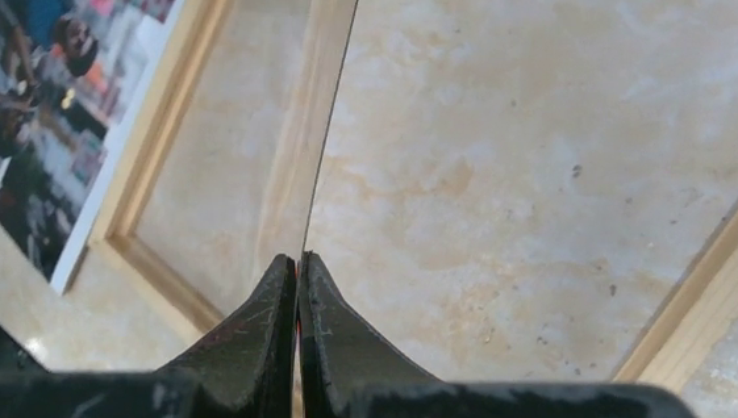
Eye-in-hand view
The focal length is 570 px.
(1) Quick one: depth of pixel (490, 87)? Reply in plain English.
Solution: From where the picture was taken, pixel (490, 87) is about 0.29 m away.
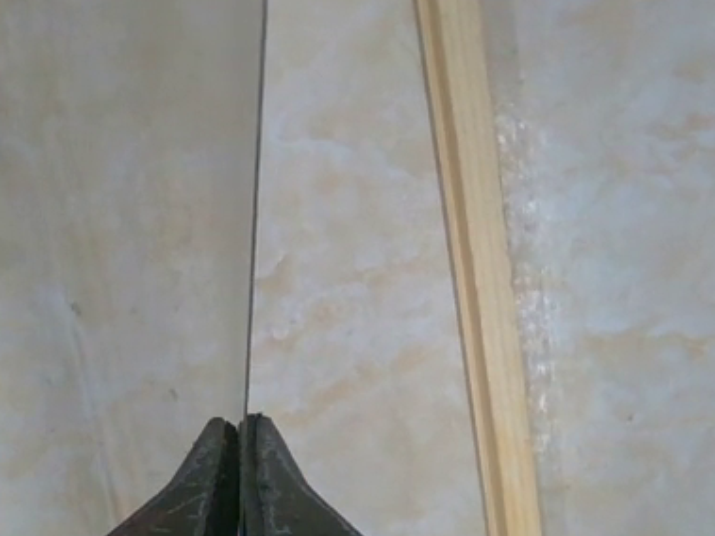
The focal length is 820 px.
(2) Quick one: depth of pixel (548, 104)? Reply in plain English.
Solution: From where the picture was taken, pixel (548, 104) is about 0.33 m away.
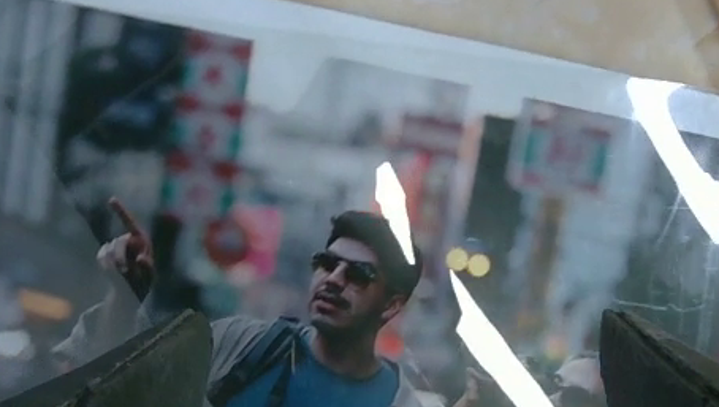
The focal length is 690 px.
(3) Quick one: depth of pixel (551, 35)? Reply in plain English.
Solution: From where the picture was taken, pixel (551, 35) is about 0.26 m away.
